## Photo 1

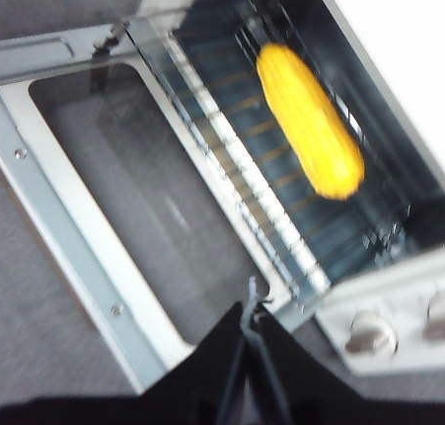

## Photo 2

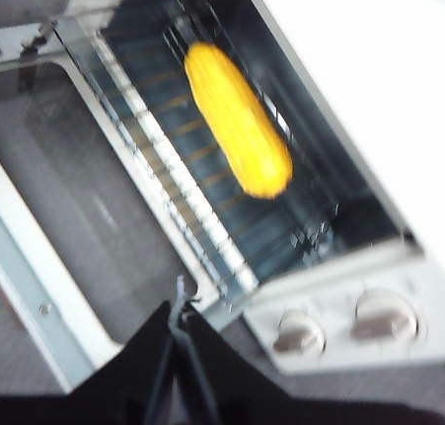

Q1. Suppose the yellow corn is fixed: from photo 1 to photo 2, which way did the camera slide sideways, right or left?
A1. right

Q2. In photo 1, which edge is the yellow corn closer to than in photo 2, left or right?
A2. right

